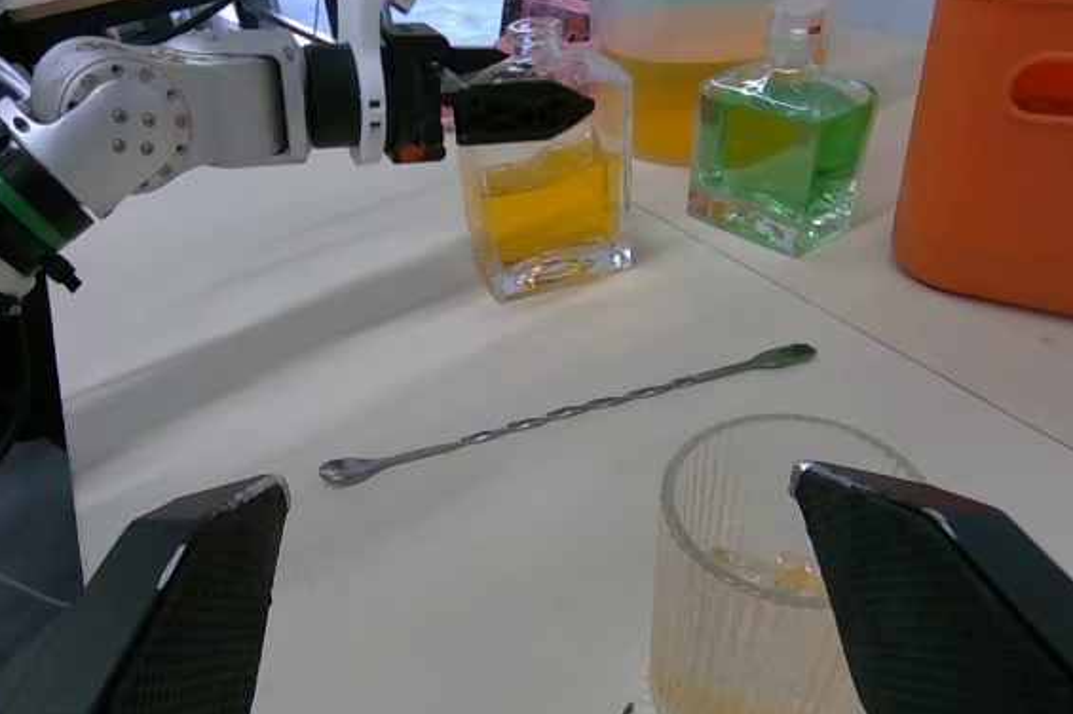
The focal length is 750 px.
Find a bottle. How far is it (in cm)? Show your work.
Location: (785, 126)
Edges: (700, 104), (867, 142)
Size in the image = sqrt((867 - 700)**2 + (142 - 104)**2) = 171 px
True size ~ 9.8 cm
Distance = focal length * true size / size in the image = 750 * 9.8 / 171 = 43.0 cm
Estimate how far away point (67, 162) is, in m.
0.31
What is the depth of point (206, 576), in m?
0.07
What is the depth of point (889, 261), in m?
0.44
